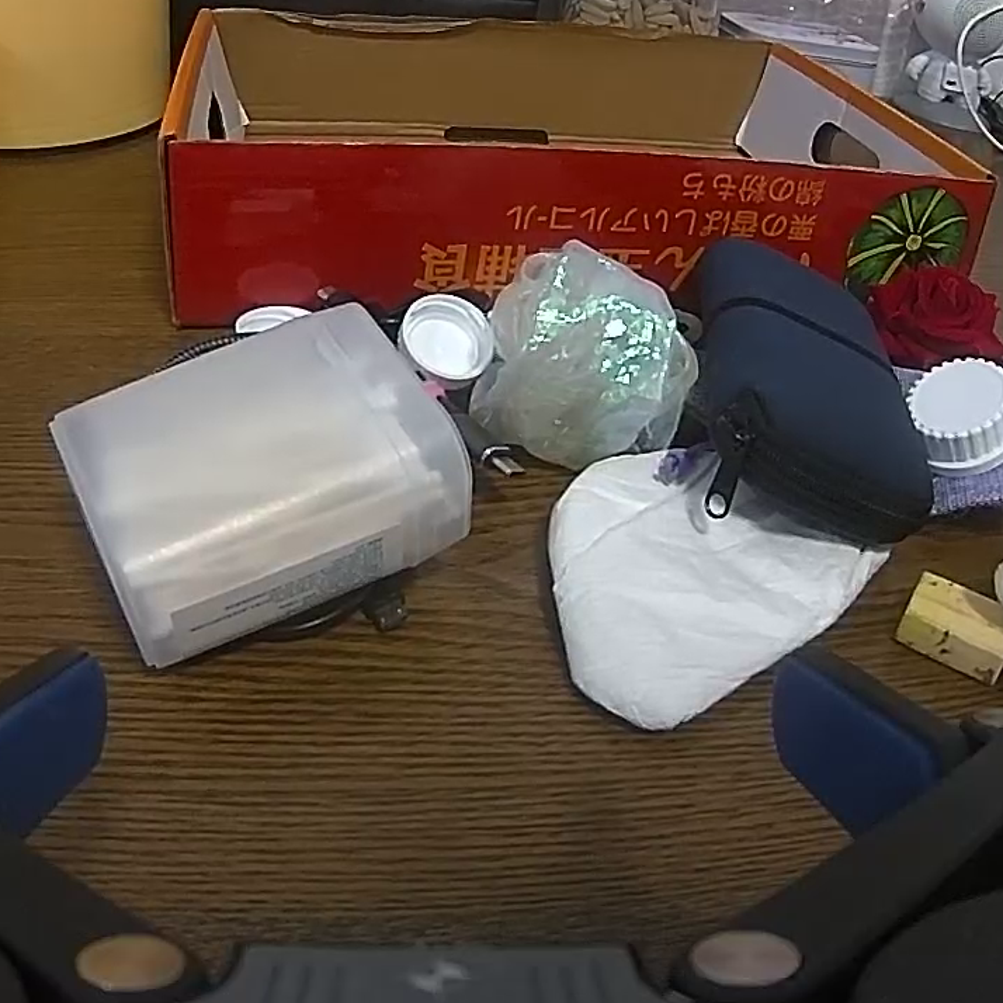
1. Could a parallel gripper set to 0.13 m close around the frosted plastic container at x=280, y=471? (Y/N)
Y
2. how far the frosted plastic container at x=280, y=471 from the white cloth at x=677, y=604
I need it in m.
About 0.100 m
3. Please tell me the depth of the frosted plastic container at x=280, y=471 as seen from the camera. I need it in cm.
About 22.4 cm
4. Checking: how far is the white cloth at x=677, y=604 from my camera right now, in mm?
About 245 mm
